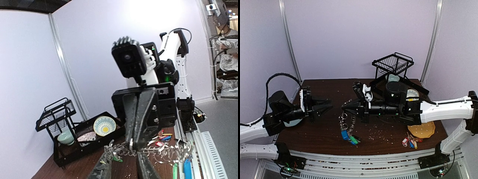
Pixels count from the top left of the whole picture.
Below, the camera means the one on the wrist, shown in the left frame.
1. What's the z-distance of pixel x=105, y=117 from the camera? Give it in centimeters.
70
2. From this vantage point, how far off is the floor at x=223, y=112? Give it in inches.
21
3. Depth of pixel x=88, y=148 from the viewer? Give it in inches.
21
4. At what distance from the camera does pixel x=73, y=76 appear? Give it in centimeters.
93
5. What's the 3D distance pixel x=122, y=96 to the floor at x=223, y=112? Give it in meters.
0.66
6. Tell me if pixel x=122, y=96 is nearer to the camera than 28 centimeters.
yes
